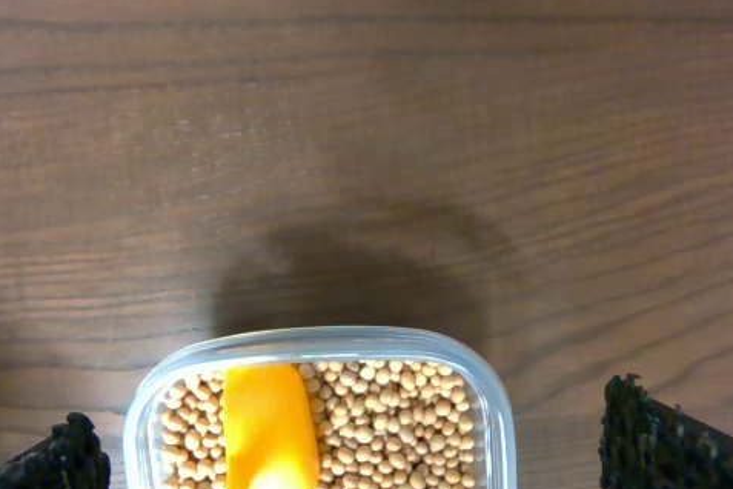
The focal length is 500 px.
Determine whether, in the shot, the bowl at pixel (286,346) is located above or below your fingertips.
Above.
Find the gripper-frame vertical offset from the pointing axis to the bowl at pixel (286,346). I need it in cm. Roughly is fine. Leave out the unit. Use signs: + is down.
4
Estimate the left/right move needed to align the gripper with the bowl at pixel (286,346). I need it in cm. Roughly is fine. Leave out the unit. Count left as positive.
2
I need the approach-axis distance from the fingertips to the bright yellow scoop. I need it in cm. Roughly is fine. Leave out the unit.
8
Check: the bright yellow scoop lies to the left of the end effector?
Yes.
